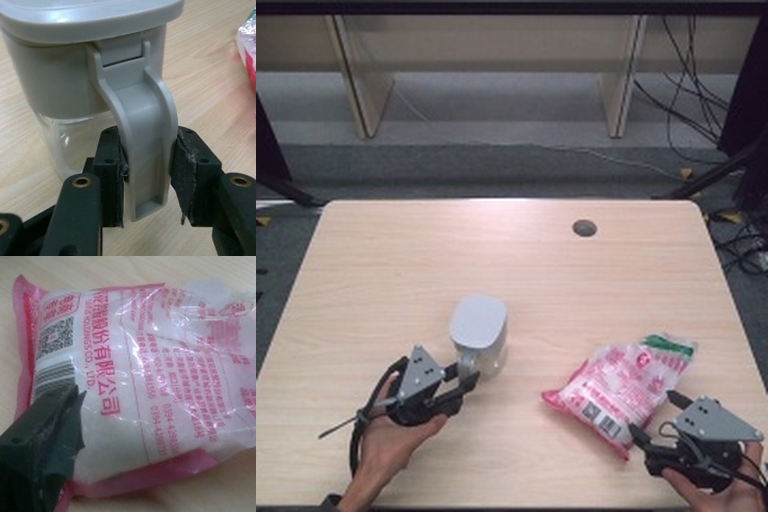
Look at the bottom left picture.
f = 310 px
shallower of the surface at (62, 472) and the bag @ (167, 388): the surface at (62, 472)
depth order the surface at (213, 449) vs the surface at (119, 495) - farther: the surface at (119, 495)
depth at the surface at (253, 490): 156 mm
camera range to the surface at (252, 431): 123 mm
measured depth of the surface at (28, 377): 167 mm
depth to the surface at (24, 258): 271 mm
